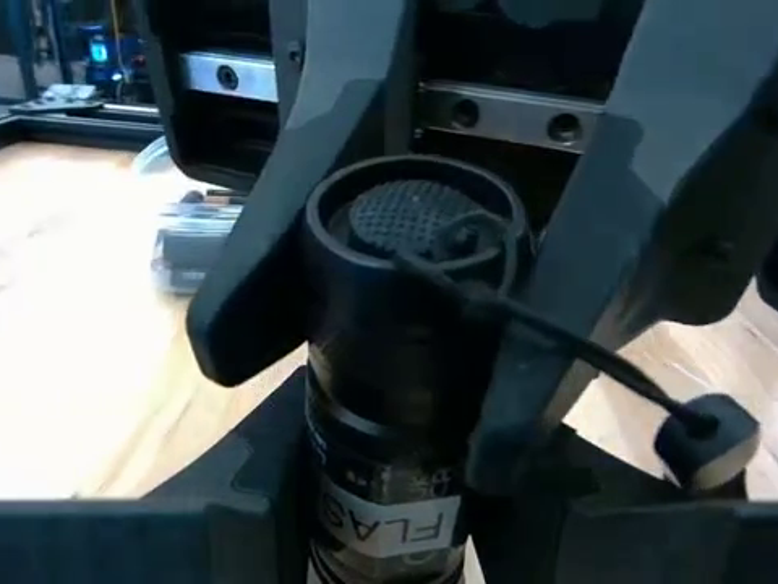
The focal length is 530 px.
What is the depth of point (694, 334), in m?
0.259
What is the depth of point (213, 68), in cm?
12.2
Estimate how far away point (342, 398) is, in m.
0.068
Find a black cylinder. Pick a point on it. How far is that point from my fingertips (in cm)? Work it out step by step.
Where the fingertips would meet: at (385, 389), depth ≈ 11.0 cm
Black cylinder: at (399, 364), depth ≈ 6.1 cm
Ahead = object depth − fingertip depth = 6.1 − 11.0 = -4.9 cm
Right of the fingertips ≈ -0.3 cm
Down from the fingertips ≈ -1.1 cm
Straight-line distance = √(ahead² + right² + down²) = √((-4.9)² + (-0.3)² + (-1.1)²) = 5.0 cm
